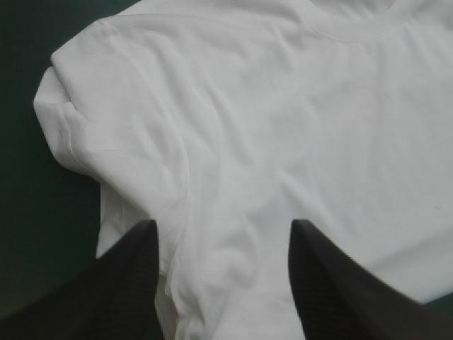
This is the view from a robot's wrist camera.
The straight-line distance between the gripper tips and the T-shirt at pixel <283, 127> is 7.7 inches.
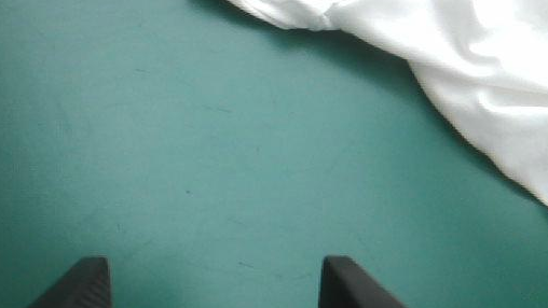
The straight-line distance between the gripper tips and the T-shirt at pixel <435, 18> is 8.1 inches.
